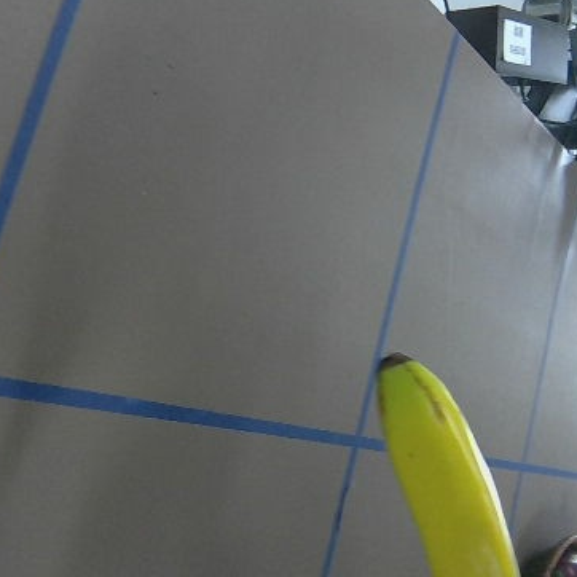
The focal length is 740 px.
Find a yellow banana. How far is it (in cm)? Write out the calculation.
Position in the image: (437, 458)
Opposite edges: (400, 485), (481, 456)
Apparent size = √((481 − 400)² + (485 − 456)²) = 86 px
Physical size ≈ 3.6 cm
Distance = focal length × physical size / apparent size = 740 × 3.6 / 86 = 31.0 cm
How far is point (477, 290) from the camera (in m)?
0.795
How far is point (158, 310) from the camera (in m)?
0.464
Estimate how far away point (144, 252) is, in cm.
45.3
